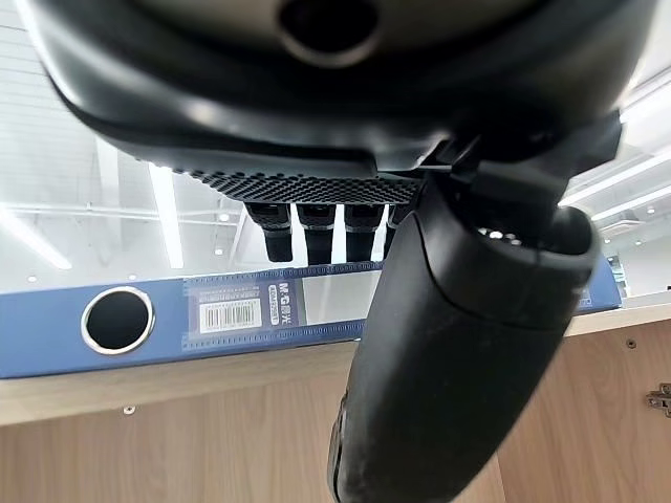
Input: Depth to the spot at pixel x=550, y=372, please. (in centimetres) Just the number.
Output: 47.6
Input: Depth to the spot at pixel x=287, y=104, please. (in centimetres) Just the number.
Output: 4.9
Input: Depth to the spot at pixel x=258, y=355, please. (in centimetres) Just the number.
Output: 14.8
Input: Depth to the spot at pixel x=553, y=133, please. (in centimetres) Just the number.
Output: 5.2
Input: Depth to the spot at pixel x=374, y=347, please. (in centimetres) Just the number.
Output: 7.1
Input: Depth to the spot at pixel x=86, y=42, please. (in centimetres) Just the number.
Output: 4.5
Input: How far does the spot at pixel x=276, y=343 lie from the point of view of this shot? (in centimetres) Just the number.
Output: 14.3
